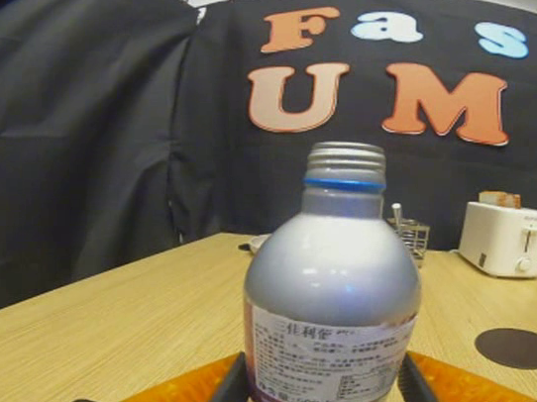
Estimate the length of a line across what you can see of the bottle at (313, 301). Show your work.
Real span ≈ 6.9 cm
Opposite edges: (244, 301), (419, 301)
Span in the image = 419 - 244 = 175 px
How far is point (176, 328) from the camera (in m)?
0.35
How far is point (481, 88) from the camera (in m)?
0.77
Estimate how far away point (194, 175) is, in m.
1.10
